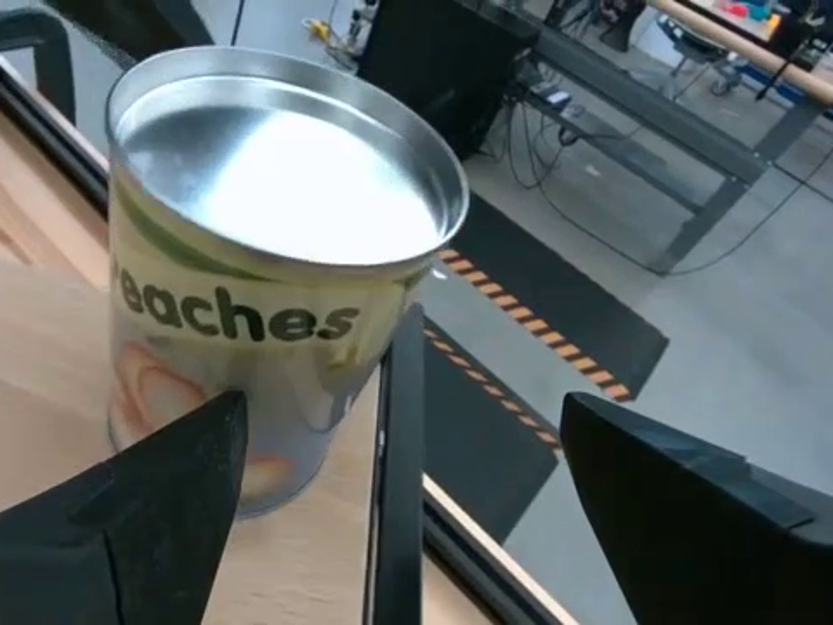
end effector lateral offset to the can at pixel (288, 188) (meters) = left: 0.023
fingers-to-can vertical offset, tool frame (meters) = up: 0.042
